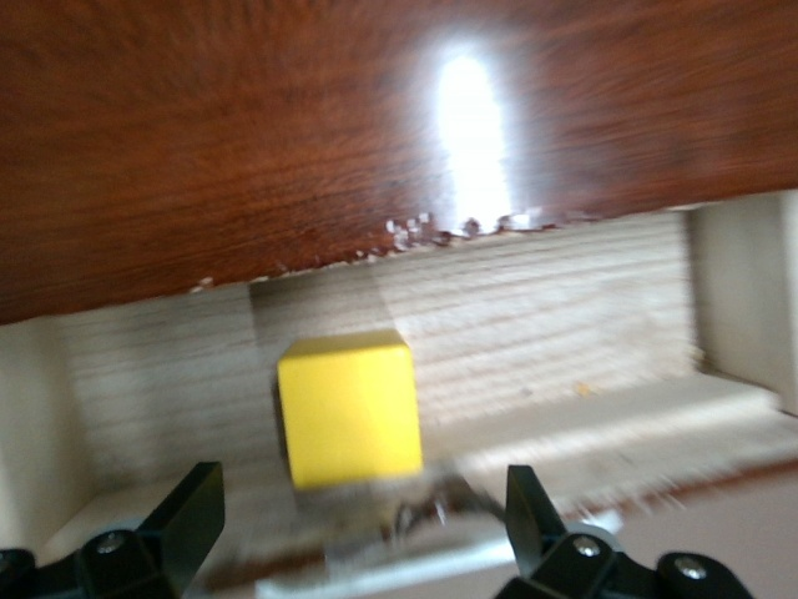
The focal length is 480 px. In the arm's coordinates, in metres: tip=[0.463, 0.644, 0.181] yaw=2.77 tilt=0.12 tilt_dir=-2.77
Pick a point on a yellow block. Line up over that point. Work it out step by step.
Yellow block: pixel (347, 386)
Spot straight below the gripper: (368, 459)
Offset right in the picture ≈ -0.007 m
Offset up in the picture ≈ 0.028 m
Picture right, in the arm's axes = (cos(yaw), sin(yaw)) = (cos(2.77), sin(2.77)) = (-0.932, 0.363)
Picture up, in the arm's axes = (-sin(yaw), cos(yaw)) = (-0.363, -0.932)
Move = offset right × picture right + offset up × picture up = -0.007 × (-0.932, 0.363) + 0.028 × (-0.363, -0.932) = (-0.004, -0.029) m
New position = tip + move = (0.463, 0.644) + (-0.004, -0.029) = (0.459, 0.615) m
Distance to move = √((-0.004)² + (-0.029)²) = 0.029 m
Lined up before the move (within 0.02 m)? 0.029 ≥ 0.02, so no
